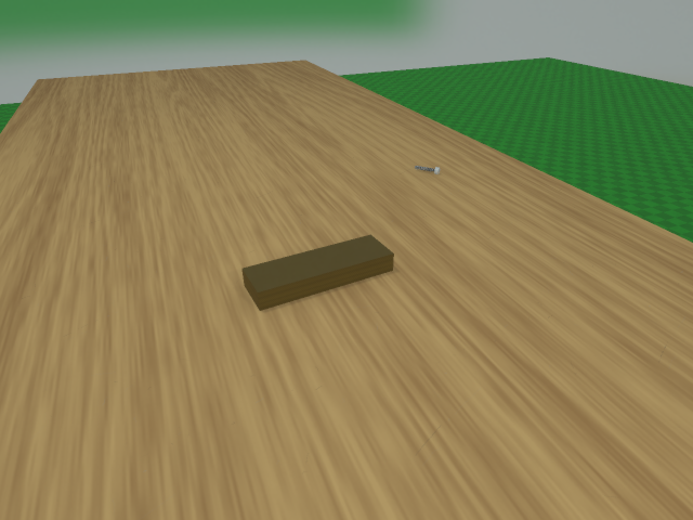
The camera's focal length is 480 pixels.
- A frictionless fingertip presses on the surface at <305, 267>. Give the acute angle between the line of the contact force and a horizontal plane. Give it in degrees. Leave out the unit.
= 90
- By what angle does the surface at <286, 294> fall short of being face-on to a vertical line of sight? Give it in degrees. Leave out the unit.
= 90
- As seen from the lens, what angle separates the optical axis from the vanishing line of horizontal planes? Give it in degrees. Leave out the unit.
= 31
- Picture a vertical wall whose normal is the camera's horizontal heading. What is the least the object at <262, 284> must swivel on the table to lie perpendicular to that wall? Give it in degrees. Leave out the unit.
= 62
